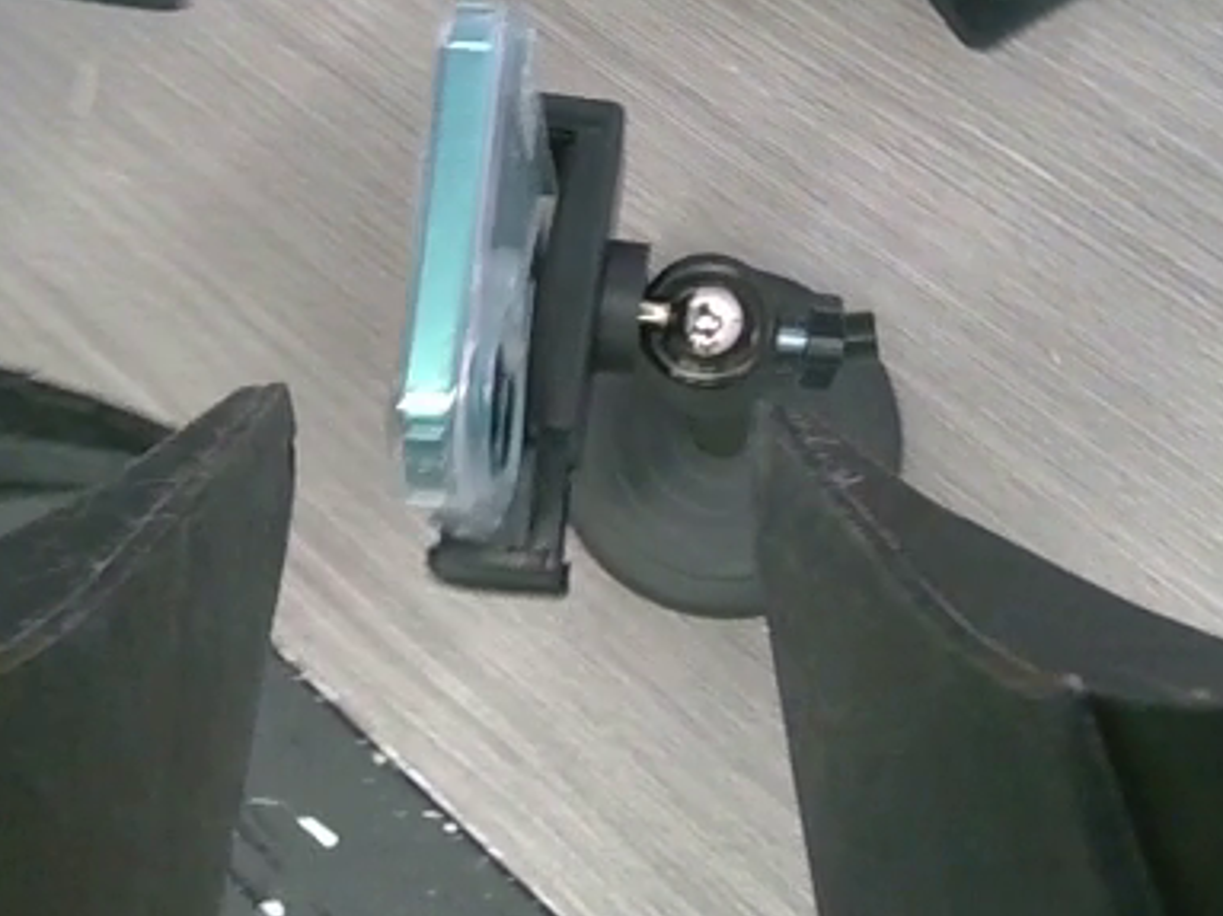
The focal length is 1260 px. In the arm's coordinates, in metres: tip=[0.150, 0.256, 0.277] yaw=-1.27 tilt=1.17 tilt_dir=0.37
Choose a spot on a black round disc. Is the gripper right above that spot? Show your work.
Black round disc: pixel (665, 515)
Spot straight below the gripper: (656, 564)
Offset right in the image ≈ 0.004 m
Offset up in the image ≈ 0.016 m
Image right, in the arm's axes = (cos(yaw), sin(yaw)) = (cos(-1.27), sin(-1.27)) = (0.296, -0.955)
Image up, in the arm's axes = (-sin(yaw), cos(yaw)) = (0.955, 0.296)
Move = offset right · image right + offset up · image up = 0.004 · (0.296, -0.955) + 0.016 · (0.955, 0.296) = (0.016, 0.001) m
New position = tip + move = (0.150, 0.256) + (0.016, 0.001) = (0.166, 0.257) m
Distance to move = √(0.016² + 0.001²) = 0.016 m
Lined up (within 0.02 m)? 0.016 < 0.02, so yes
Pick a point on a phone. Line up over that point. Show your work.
Phone: pixel (486, 167)
Spot straight below the gripper: (656, 564)
Offset right in the image ≈ -0.006 m
Offset up in the image ≈ 0.038 m
Image right, in the arm's axes = (cos(yaw), sin(yaw)) = (cos(-1.27), sin(-1.27)) = (0.296, -0.955)
Image up, in the arm's axes = (-sin(yaw), cos(yaw)) = (0.955, 0.296)
Move = offset right · image right + offset up · image up = -0.006 · (0.296, -0.955) + 0.038 · (0.955, 0.296) = (0.035, 0.017) m
New position = tip + move = (0.150, 0.256) + (0.035, 0.017) = (0.185, 0.273) m
Distance to move = √(0.035² + 0.017²) = 0.039 m
Lined up to begin with (within 0.02 m)? 0.039 ≥ 0.02, so no
